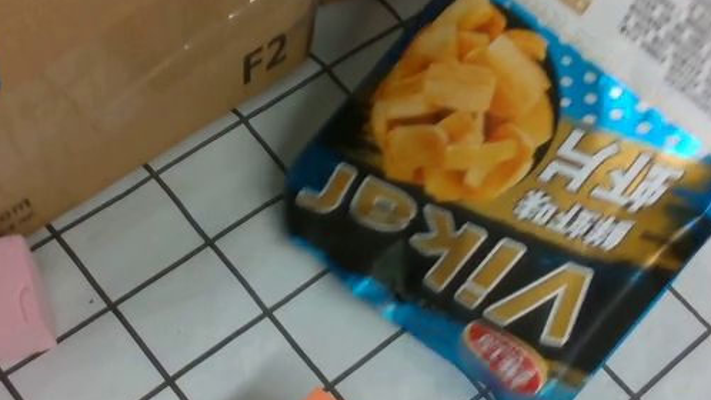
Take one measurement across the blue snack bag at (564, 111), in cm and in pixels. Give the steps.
Real span ≈ 15.0 cm
Endpoints: (432, 0), (710, 235)
Span in the image = √((710 - 432)² + (235 - 0)²) = 364 px
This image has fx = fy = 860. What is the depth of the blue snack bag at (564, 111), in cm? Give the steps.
Depth = focal length × real span / span in the image = 860 × 15.0 / 364 = 35.4 cm
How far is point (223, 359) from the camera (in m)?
0.334
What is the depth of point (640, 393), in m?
0.342
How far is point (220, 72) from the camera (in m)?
0.348
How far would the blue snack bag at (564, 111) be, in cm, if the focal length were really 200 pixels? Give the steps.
Depth = focal length × real span / span in the image = 200 × 15.0 / 364 = 8.2 cm
